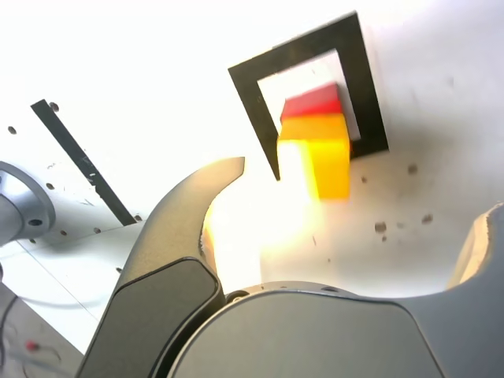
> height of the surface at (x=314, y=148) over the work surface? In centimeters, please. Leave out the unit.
8.8
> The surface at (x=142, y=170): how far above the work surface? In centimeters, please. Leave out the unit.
0.0
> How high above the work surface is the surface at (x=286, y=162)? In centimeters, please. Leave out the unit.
8.7
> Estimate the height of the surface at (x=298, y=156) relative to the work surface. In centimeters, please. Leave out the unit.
8.8
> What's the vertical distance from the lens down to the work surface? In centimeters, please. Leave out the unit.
24.0
